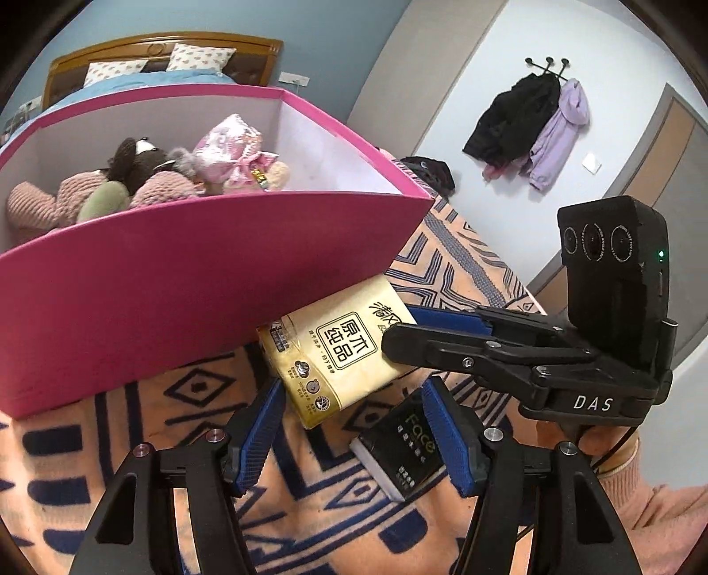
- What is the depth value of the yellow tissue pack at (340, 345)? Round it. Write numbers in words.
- thirteen centimetres
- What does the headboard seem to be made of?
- It seems to be mostly wood, with a dark padded panel.
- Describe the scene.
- A bedroom is seen past a black gripper with blue pads, with another hand-held gripper marked DAS holding a gold pack with Chinese writing. A big pink box of soft toys sits on a patterned cloth beside a dark pack. Behind are a bed with a wooden headboard and clothes hanging on a white wall.
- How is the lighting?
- Bright and fairly even
